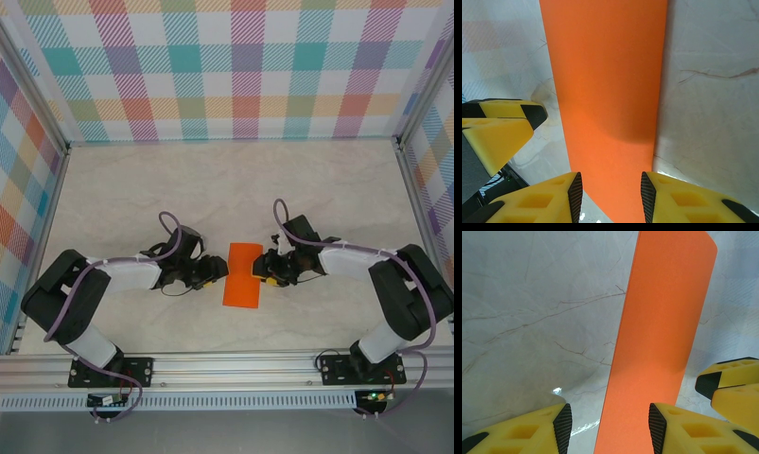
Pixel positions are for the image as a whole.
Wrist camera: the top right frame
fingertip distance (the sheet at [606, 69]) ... 6.0 cm
